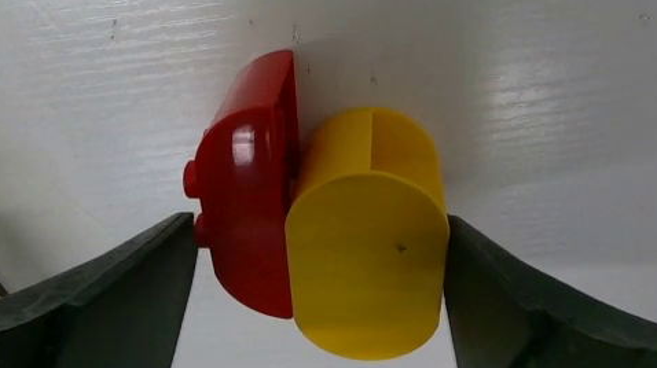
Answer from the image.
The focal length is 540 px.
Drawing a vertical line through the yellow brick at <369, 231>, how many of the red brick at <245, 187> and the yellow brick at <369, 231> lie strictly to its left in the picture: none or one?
One.

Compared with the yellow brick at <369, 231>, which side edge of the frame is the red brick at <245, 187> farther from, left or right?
Right.

